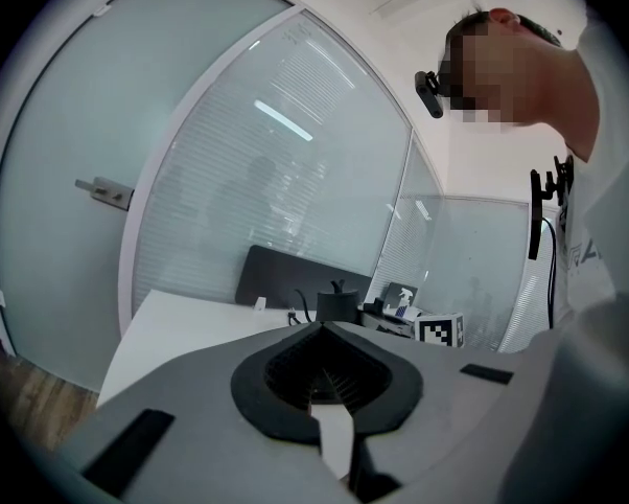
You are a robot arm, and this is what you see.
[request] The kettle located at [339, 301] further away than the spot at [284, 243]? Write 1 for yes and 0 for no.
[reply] 0
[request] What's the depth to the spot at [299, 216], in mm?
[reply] 667mm.
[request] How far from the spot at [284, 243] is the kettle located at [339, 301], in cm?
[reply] 39.6cm.
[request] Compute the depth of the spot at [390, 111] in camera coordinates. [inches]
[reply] 33.8in.
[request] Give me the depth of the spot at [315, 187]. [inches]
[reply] 26.6in.
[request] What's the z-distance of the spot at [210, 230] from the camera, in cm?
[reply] 48.8cm.
